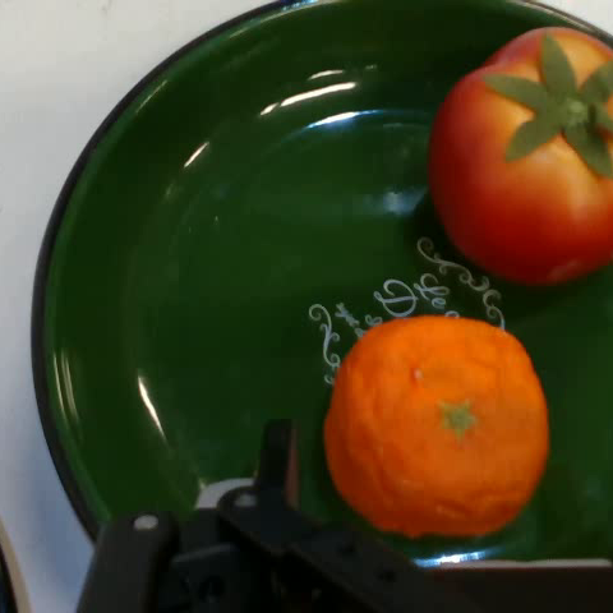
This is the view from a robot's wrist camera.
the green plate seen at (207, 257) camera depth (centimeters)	26
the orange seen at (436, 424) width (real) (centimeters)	6
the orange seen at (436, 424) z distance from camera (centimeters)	20
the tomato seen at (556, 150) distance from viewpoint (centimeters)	21
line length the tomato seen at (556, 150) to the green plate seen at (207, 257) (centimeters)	12
